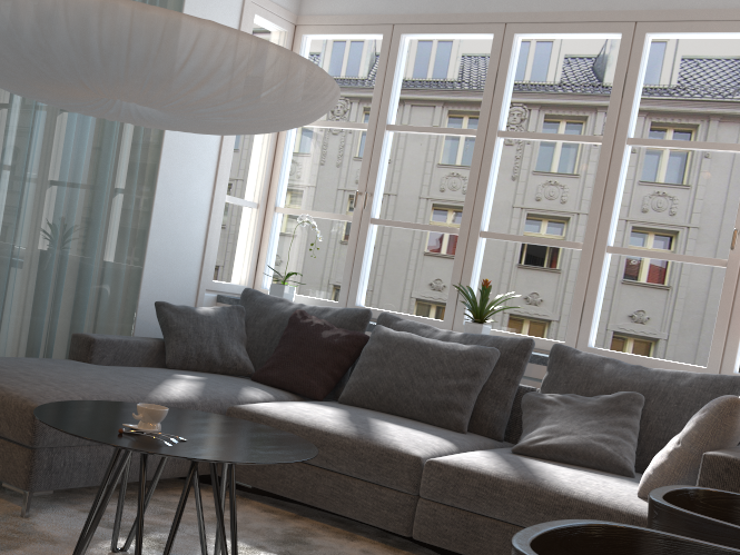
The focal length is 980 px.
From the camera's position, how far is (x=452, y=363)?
4.38 metres

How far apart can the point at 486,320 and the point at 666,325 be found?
55545mm

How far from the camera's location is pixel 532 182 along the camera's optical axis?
2501 inches

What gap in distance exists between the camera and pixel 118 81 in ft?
9.77

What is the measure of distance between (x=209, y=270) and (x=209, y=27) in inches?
117

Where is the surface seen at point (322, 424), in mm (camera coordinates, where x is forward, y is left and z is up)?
(3904, 192, -589)

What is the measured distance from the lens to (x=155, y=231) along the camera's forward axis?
525 centimetres

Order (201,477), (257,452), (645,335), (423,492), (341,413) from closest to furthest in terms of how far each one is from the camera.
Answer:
1. (257,452)
2. (423,492)
3. (341,413)
4. (201,477)
5. (645,335)

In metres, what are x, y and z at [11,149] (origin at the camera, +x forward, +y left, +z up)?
(4.43, 1.61, 0.58)

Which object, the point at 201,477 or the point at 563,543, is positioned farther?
the point at 201,477

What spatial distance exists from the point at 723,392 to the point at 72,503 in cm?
257

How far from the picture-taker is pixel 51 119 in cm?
459

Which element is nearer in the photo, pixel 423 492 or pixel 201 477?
pixel 423 492

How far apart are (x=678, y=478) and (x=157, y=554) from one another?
5.76 ft

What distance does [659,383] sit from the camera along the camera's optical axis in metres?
4.07

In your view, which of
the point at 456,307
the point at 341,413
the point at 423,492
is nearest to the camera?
the point at 423,492

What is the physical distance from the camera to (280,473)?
391cm

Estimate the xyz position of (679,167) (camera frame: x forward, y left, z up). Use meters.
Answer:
(58.77, -17.96, 6.33)

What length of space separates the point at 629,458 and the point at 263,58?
80.5 inches

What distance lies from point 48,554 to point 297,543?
97 centimetres

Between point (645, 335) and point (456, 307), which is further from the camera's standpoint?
point (645, 335)

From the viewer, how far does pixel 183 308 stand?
16.3 ft

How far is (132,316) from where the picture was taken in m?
5.18
